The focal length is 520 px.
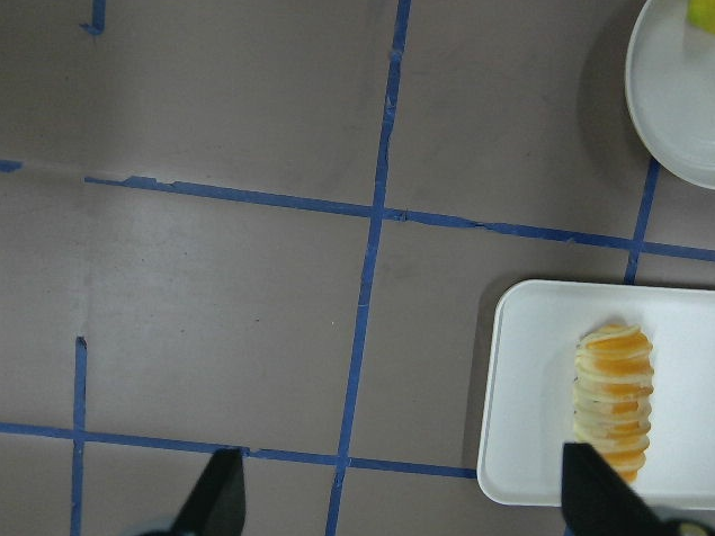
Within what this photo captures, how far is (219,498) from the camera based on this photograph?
0.400ft

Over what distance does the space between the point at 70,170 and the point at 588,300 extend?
0.466 m

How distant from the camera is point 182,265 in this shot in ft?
1.504

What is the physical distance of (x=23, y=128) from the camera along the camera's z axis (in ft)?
1.412

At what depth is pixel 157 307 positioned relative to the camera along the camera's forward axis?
1.525 ft

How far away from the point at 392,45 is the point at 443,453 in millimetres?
372

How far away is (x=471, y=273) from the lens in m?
0.470

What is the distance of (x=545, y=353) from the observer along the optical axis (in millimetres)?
485

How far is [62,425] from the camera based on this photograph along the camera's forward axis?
48.3 cm

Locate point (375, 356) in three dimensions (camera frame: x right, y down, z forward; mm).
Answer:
(17, 81, 481)

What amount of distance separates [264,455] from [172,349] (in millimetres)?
132

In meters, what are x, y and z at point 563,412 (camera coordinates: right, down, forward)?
(0.196, 0.138, 0.497)

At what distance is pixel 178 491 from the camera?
0.499m

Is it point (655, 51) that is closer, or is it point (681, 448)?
point (655, 51)

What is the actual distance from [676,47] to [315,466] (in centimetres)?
48.7

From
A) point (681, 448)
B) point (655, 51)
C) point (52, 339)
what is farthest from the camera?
point (681, 448)

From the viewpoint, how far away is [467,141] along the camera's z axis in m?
0.448

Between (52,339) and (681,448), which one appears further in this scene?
(681,448)

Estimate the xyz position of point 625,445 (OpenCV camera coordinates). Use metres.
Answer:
(0.236, 0.156, 0.459)

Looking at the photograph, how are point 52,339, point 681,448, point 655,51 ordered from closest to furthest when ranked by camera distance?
point 655,51 < point 52,339 < point 681,448

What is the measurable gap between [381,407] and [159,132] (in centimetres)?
31.1

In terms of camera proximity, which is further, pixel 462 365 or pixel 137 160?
pixel 462 365

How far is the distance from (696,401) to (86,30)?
63.6 cm
